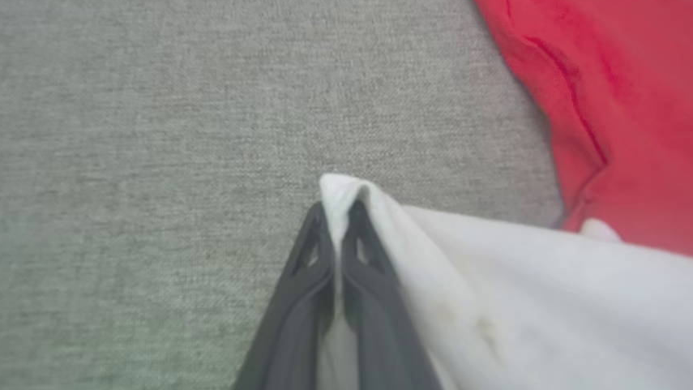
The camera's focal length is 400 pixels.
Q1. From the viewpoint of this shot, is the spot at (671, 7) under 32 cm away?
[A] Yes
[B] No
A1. A

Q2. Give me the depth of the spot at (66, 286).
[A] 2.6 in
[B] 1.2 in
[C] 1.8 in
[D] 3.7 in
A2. D

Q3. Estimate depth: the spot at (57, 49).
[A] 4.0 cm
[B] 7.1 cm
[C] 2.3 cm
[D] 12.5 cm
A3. D

